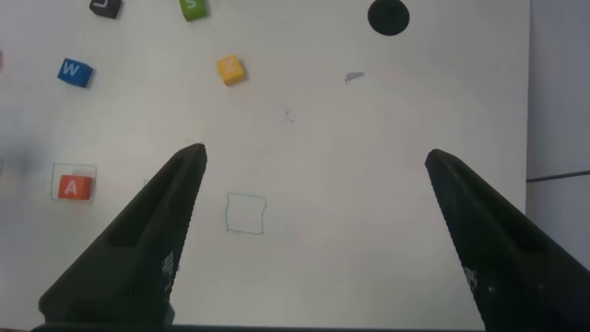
Where along the depth axis is point column 461, row 300, counting from the camera?
[A] 70 cm
[B] 37 cm
B
Where along the depth axis is point column 161, row 24, counting from the camera?
[A] 78 cm
[B] 274 cm
[C] 42 cm
[D] 146 cm
C
Where along the depth axis is point column 341, row 216, counting from the camera?
[A] 68 cm
[B] 13 cm
[C] 39 cm
[D] 22 cm
C
Where along the depth axis is point column 529, row 41, counting from the camera?
[A] 25 cm
[B] 42 cm
[C] 15 cm
B
Where along the depth axis is point column 204, row 180, counting from the camera?
[A] 60 cm
[B] 39 cm
B
Where along the depth axis is point column 525, row 116, counting from the camera?
[A] 22 cm
[B] 74 cm
[C] 138 cm
[D] 40 cm
D
Find out if point column 61, row 65 is farther than 19 cm from the camera
[A] No
[B] Yes
B
How far is point column 61, row 65 from point column 529, row 41?
[A] 30 cm
[B] 65 cm
B
